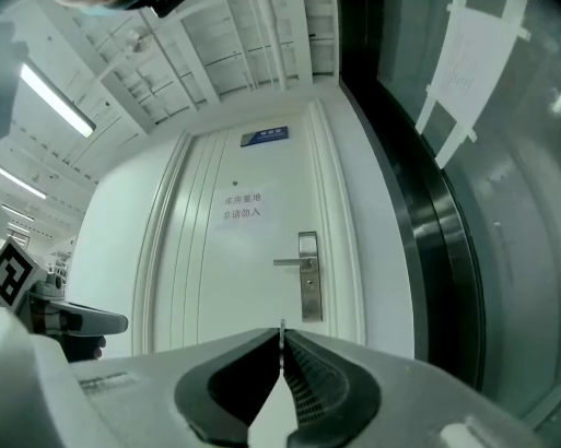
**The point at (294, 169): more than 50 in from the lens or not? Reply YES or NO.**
NO

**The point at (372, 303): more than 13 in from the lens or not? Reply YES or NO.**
YES

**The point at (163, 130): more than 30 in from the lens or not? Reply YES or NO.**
YES

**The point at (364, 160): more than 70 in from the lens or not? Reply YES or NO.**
NO

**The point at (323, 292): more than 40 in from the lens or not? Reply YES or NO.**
NO

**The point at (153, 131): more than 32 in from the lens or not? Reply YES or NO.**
YES

